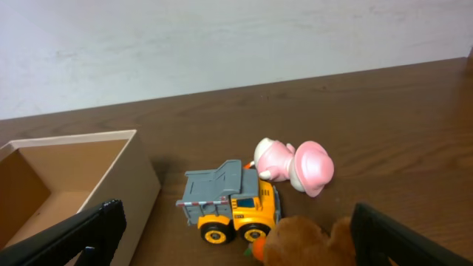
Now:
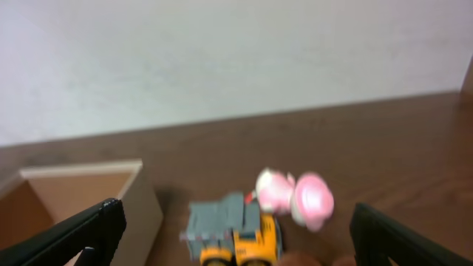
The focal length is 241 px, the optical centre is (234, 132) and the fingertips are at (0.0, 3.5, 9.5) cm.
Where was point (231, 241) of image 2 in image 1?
[228, 207]
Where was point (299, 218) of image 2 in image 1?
[298, 184]
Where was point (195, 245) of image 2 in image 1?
[192, 212]
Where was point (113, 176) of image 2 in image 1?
[106, 143]
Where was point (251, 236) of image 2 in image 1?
[249, 202]
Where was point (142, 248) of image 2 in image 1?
[139, 216]
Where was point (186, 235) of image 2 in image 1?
[183, 202]
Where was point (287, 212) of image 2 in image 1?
[285, 178]
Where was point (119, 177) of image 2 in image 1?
[113, 145]
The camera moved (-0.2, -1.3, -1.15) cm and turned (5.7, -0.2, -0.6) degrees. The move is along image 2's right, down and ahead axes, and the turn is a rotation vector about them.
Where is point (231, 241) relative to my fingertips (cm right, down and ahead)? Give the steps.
Match in image 1: (228, 207)
Lens distortion: small
Without the rotation = (228, 207) rotated by (-5.7, 0.2, 0.6) degrees = (228, 234)
Disparity in y = 234 − 241 = -7 px, too small to triangulate
Depth ≈ 23.9 cm
Right of the camera ≈ -0.3 cm
Down from the camera ≈ 11.0 cm
From the fingertips = (right, down, depth) − fingertips = (-0.3, 11.0, 23.9) − (0.0, 3.5, 9.5) = (-0.3, 7.5, 14.4) cm
Between the fingers? no
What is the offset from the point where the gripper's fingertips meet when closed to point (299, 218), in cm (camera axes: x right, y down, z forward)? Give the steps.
Match in image 1: (298, 184)
Lens distortion: small
Without the rotation = (298, 184) rotated by (-5.7, 0.2, 0.6) degrees = (300, 210)
Disparity in y = 210 − 218 = -8 px, too small to triangulate
Depth ≈ 28.8 cm
Right of the camera ≈ 7.9 cm
Down from the camera ≈ 10.4 cm
From the fingertips = (right, down, depth) − fingertips = (7.9, 10.4, 28.8) − (0.0, 3.5, 9.5) = (7.9, 6.9, 19.3) cm
Between the fingers? no
